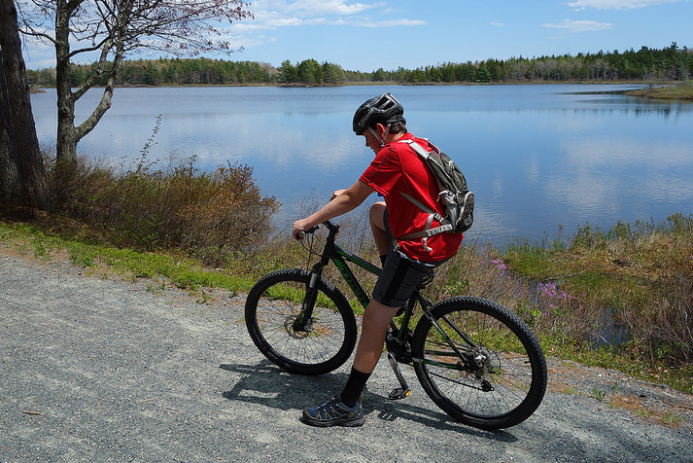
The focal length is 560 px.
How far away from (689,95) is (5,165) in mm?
85007

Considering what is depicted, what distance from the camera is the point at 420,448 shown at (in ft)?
11.0

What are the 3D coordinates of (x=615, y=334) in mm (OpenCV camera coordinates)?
(4043, 1539, 8314)

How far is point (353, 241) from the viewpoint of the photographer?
10.5 metres

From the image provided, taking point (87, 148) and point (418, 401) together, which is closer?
point (418, 401)

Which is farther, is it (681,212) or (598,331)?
(681,212)

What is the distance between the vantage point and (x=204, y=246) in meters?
9.83

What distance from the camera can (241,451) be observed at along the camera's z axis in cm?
325

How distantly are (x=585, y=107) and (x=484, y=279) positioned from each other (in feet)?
186

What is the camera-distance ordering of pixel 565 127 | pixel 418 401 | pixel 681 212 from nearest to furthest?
pixel 418 401 → pixel 681 212 → pixel 565 127

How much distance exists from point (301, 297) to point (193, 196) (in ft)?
22.1

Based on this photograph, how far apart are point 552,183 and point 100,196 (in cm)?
1687

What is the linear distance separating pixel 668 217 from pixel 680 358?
34.5 feet

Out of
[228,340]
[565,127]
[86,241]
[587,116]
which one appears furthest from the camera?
[587,116]

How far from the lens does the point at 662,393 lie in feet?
15.1

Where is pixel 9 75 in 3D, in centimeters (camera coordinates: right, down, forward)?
(-592, -274, 977)

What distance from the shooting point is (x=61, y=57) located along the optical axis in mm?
11982

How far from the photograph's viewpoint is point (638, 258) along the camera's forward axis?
12.5m

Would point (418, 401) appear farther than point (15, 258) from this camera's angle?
No

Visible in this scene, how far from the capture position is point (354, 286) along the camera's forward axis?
3.98 metres

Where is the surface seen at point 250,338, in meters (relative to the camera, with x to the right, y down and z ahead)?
(-0.89, 0.99, 5.16)

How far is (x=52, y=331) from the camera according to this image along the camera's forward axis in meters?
5.04

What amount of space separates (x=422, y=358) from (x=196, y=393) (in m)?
1.62
